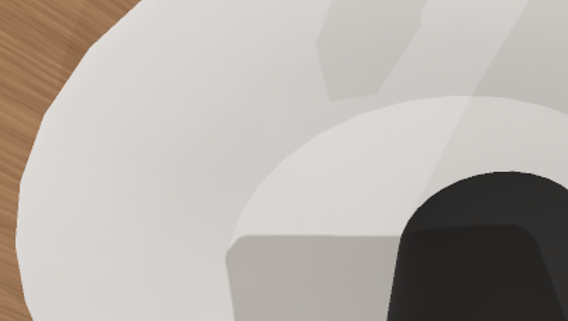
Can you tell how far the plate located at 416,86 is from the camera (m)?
Approx. 0.145 meters.
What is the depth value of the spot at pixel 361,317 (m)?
Approx. 0.189 meters.
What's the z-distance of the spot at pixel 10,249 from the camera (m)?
Approx. 0.192 meters.
